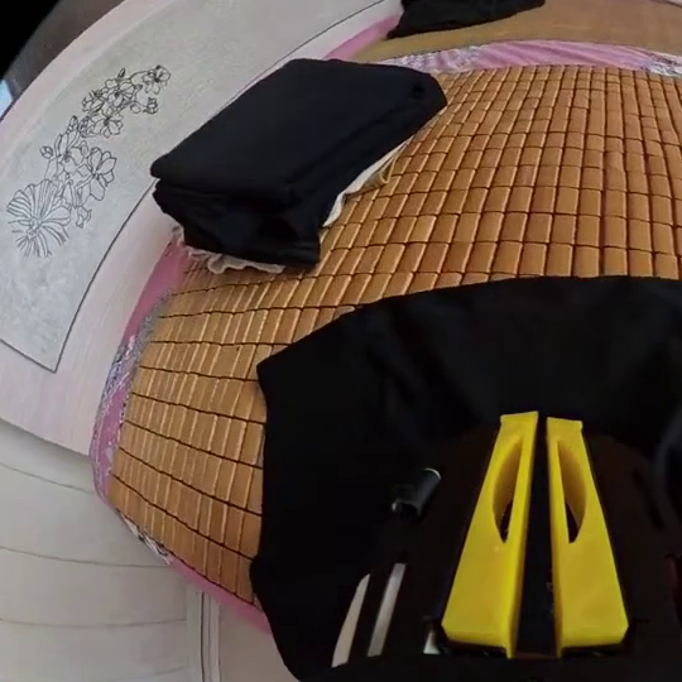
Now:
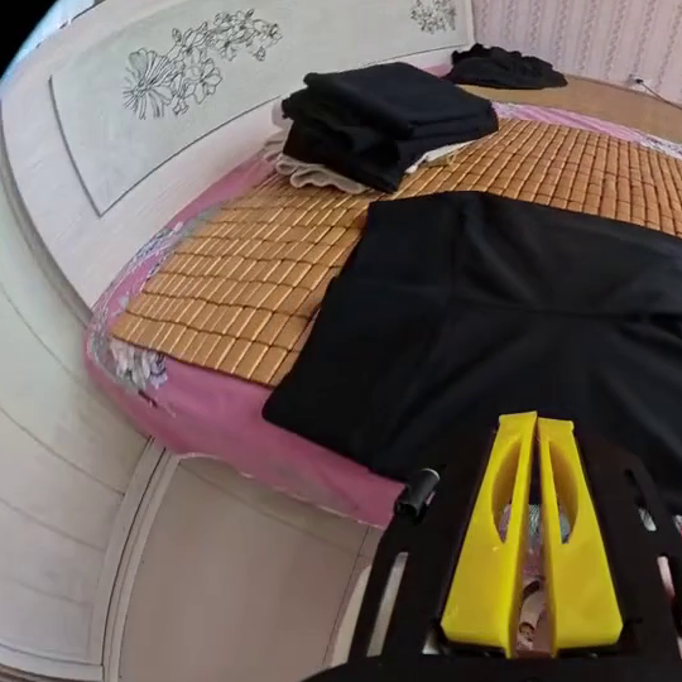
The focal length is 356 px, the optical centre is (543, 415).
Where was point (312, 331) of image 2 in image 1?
[266, 540]
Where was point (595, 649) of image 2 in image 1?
on the gripper
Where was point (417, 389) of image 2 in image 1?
hidden
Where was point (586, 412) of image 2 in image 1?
hidden
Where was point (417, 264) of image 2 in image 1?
[349, 420]
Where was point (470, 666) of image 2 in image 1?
on the gripper
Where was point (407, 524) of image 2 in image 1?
on the gripper
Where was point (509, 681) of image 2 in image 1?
on the gripper
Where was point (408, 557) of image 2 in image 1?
on the gripper
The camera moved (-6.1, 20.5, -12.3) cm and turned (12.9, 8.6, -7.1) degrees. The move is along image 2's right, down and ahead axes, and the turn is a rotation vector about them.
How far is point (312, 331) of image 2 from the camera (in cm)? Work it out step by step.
Match in image 1: (266, 540)
Lens distortion: too large to triangulate
Depth by eye: about 30.1 cm
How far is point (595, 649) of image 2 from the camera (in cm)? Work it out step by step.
Match in image 1: it moves with the camera, so can't triangulate
Depth by eye: about 5.9 cm
